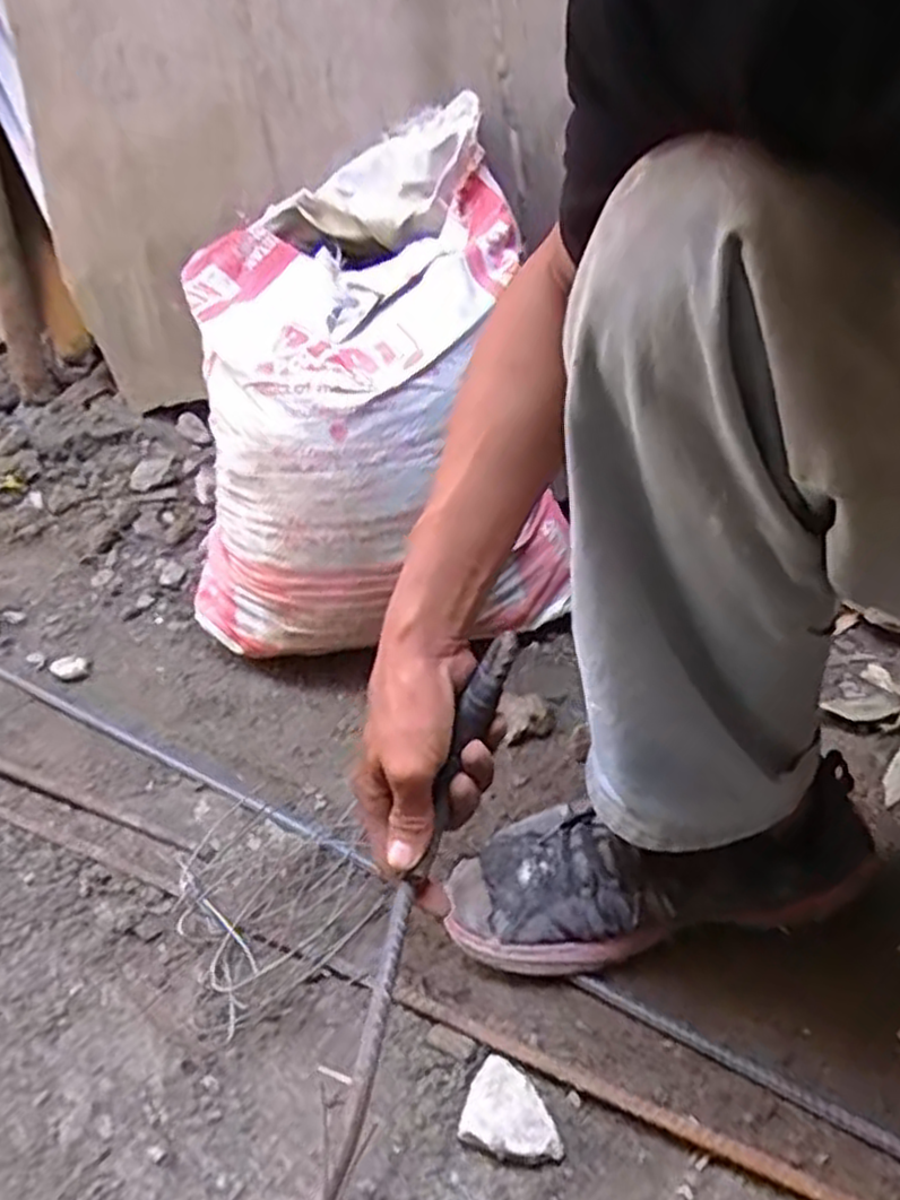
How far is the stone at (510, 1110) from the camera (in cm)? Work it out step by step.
Edges: (500, 1056), (501, 1161)
Physical size ≈ 6.0 cm
Size in pixels = √((501 − 500)² + (1161 − 1056)²) = 105 px
Focal length ≈ 830 px
Depth = focal length × physical size ÷ size in pixels = 830 × 6.0 ÷ 105 = 47.4 cm
